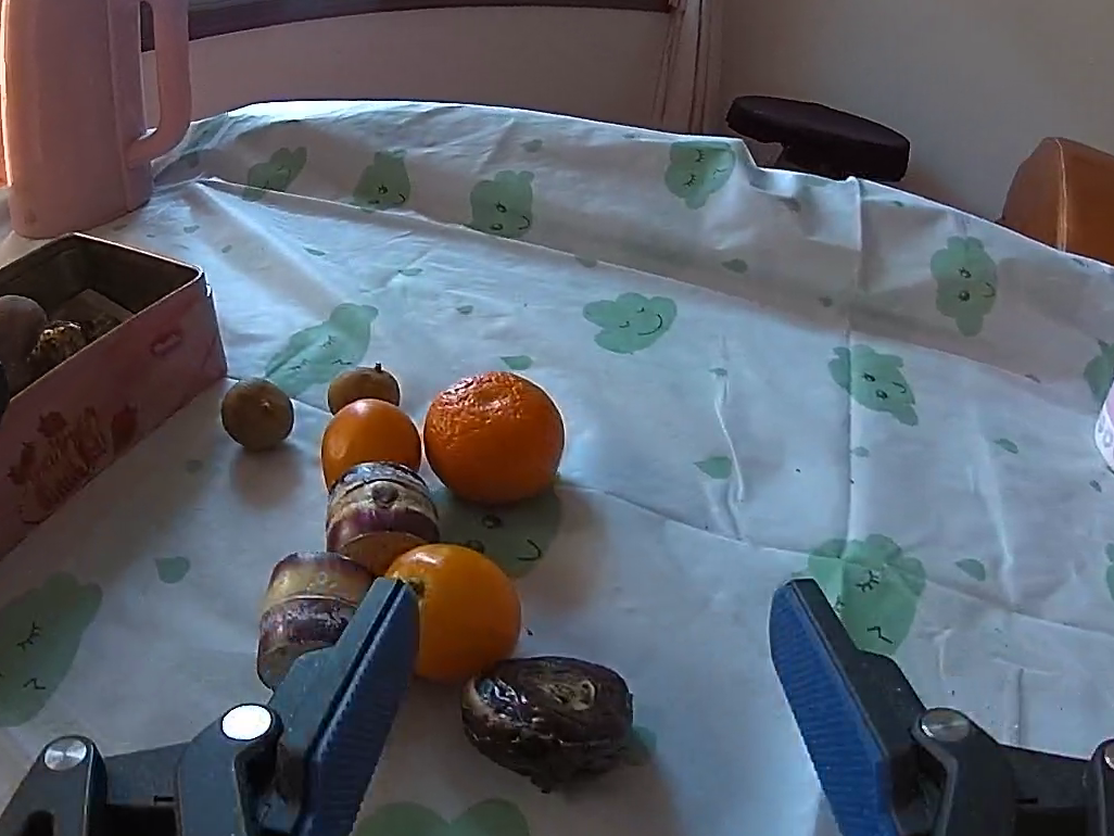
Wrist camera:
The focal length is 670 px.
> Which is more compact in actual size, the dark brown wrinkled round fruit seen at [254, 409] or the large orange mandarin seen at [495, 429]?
dark brown wrinkled round fruit
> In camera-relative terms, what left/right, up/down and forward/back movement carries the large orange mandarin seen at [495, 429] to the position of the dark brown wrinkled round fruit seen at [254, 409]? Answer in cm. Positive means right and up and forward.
[-9.1, 0.6, 1.4]
